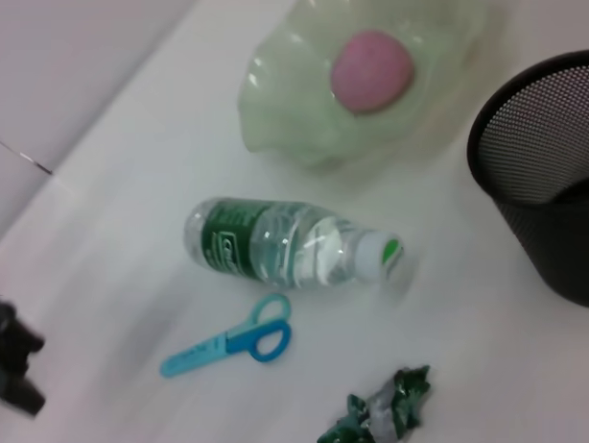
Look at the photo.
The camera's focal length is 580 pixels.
point x=239, y=371 camera range ... 42 cm
distance from camera to the bottle near x=296, y=253 ... 37 cm
pen holder (x, y) ... x=555, y=161
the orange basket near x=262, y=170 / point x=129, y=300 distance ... orange basket not visible
farther from camera (point x=372, y=97 vs point x=35, y=430) ... point x=35, y=430
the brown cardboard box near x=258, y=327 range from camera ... not in the image
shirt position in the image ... no shirt in view
